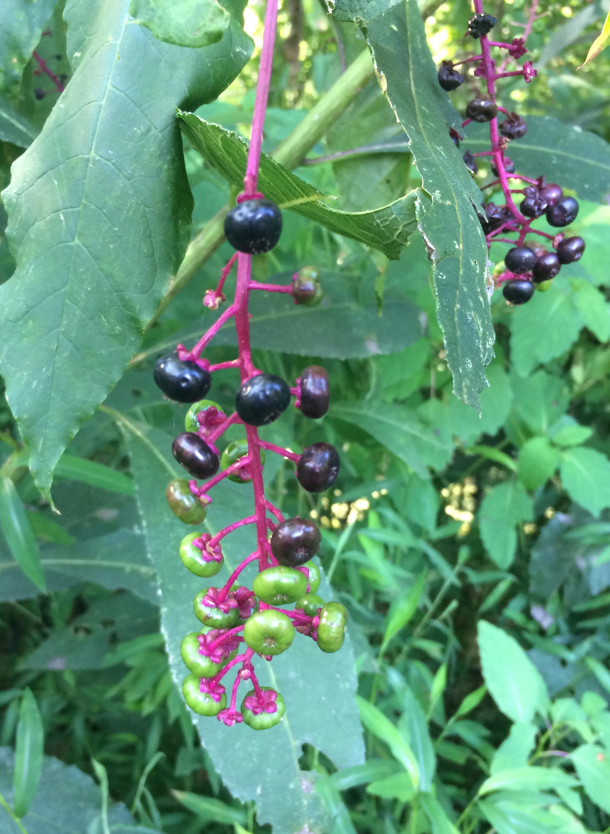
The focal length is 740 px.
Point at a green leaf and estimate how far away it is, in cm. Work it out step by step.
Pixel: (303, 194)
Edges: (178, 117), (408, 242)
Apparent size = sqrt((408 - 178)^2 + (242 - 117)^2) = 262 px
True size: about 3.8 cm
Depth = focal length * true size / apparent size = 740 * 3.8 / 262 = 10.7 cm
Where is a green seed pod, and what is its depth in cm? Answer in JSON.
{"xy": [269, 632], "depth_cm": 10.4}
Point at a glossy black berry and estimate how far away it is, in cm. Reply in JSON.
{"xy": [254, 226], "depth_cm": 10.0}
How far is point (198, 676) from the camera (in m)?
0.116
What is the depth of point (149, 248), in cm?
12.1
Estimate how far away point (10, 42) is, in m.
0.143
